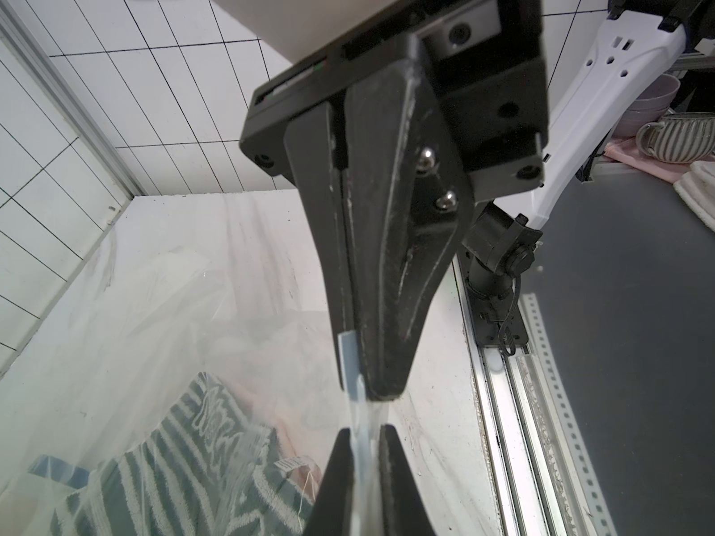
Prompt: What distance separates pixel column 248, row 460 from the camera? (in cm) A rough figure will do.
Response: 35cm

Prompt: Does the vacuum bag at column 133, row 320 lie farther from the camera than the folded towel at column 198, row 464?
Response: yes

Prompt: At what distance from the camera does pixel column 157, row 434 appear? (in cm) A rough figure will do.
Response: 38cm

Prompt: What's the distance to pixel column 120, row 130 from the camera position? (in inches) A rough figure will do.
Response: 25in

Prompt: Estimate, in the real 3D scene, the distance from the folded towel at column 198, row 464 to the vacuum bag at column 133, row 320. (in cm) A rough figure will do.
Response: 25cm

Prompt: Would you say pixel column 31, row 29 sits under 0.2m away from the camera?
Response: no

